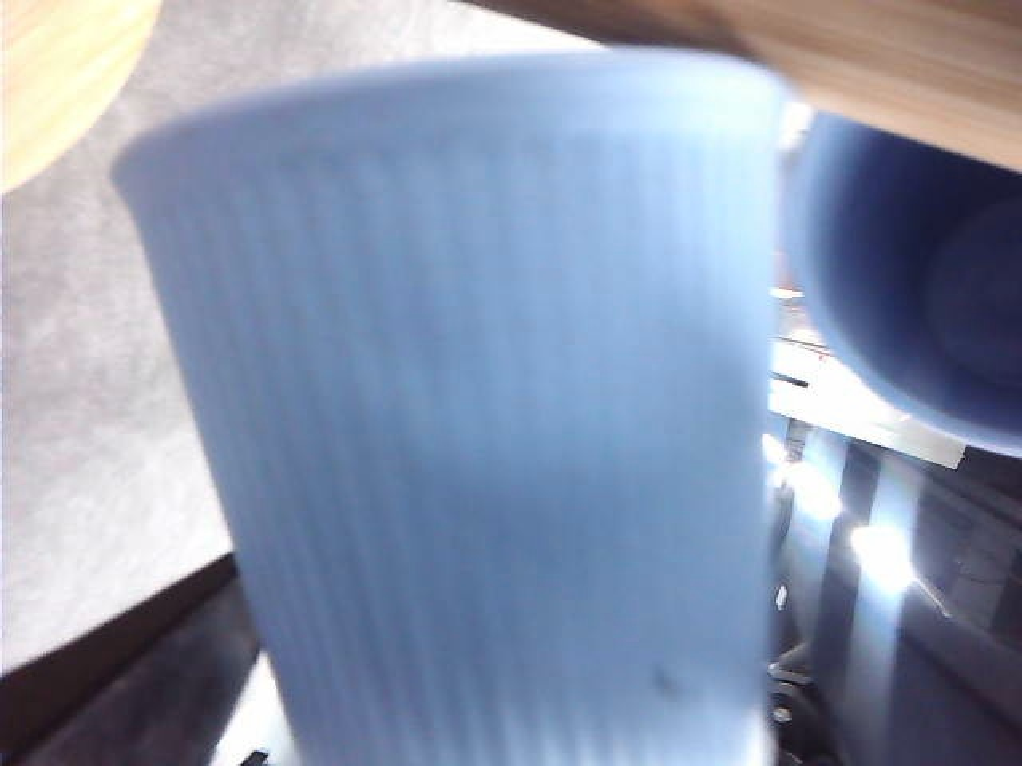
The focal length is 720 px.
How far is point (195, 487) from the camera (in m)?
0.280
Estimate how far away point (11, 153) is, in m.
0.145
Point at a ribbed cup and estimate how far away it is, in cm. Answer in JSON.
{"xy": [481, 415], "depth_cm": 6.6}
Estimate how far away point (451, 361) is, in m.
0.065
